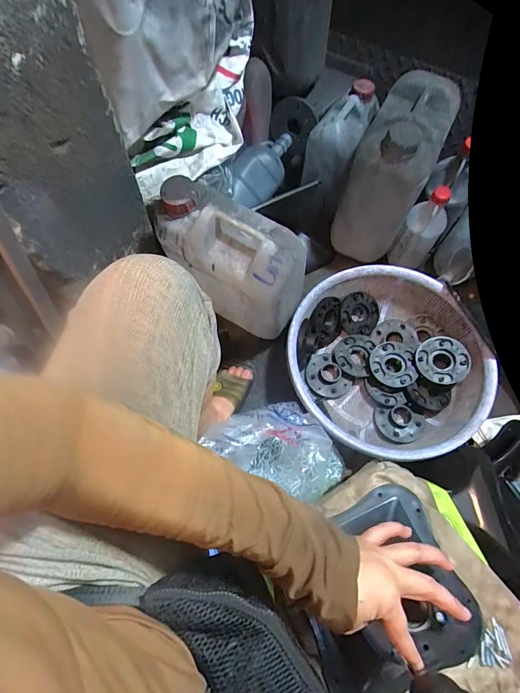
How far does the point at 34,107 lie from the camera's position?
1.232 ft

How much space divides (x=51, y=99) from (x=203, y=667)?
54.1cm

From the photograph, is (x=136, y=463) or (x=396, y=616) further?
(x=396, y=616)

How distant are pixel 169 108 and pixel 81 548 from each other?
61.0 cm

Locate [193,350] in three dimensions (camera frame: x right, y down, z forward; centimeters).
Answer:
(-6.6, 0.4, 36.7)

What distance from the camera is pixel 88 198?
1.669 ft

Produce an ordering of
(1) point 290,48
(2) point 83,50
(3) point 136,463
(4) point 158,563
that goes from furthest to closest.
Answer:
(1) point 290,48, (2) point 83,50, (4) point 158,563, (3) point 136,463

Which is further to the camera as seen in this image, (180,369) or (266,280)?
(266,280)

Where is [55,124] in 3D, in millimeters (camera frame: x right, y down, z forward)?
(-224, -243, 407)

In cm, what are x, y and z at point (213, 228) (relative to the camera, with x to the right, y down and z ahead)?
(-7.0, -17.6, 55.3)

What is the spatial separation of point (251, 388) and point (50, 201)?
0.49m

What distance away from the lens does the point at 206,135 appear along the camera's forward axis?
0.67 m

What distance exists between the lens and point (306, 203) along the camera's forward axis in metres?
0.85

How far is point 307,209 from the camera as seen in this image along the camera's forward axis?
870 millimetres

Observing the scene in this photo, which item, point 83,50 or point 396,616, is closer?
point 396,616

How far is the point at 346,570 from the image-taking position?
0.940 feet

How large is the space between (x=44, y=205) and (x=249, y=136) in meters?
0.60

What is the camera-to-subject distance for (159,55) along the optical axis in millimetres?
505

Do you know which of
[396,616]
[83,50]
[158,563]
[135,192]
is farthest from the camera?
[135,192]

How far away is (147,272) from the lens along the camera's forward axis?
340mm

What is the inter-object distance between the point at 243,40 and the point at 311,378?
66.9 centimetres

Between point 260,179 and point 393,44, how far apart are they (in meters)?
0.43

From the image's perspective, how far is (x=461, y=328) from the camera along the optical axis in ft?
2.44
